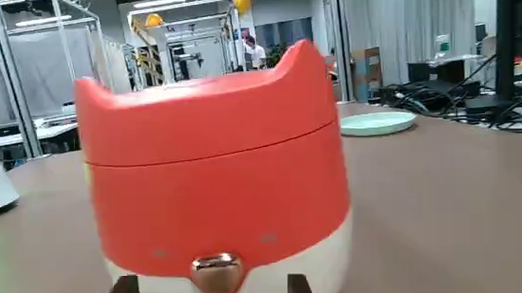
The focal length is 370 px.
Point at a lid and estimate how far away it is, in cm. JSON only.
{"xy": [227, 114], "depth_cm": 17.2}
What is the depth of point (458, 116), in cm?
83.1
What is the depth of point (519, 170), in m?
0.471
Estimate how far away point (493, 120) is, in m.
0.764
